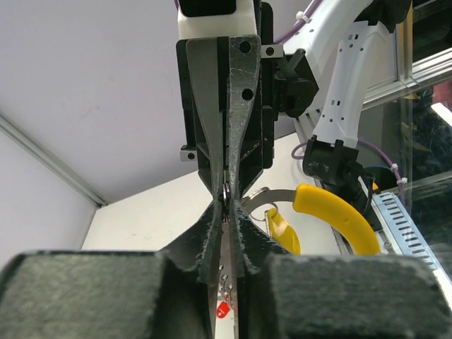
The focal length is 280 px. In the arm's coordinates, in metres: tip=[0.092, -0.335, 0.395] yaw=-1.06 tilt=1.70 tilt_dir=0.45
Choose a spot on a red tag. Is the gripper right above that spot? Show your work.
Red tag: pixel (222, 309)
Going straight down, the gripper lands at: (226, 206)
Error right in the image ≈ -0.192 m
Error up in the image ≈ 0.106 m (measured parallel to the ground, though from here the point appears below the landing spot)
Image right, in the arm's axes = (cos(yaw), sin(yaw)) = (cos(-1.06), sin(-1.06)) = (0.489, -0.872)
Image up, in the arm's axes = (-sin(yaw), cos(yaw)) = (0.872, 0.489)
Move = error right × image right + error up × image up = -0.192 × (0.489, -0.872) + 0.106 × (0.872, 0.489) = (-0.001, 0.219) m
New position = tip + move = (0.092, -0.335) + (-0.001, 0.219) = (0.091, -0.116) m
Distance to move = √((-0.001)² + 0.219²) = 0.219 m
Lined up (within 0.02 m)? 0.219 ≥ 0.02, so no
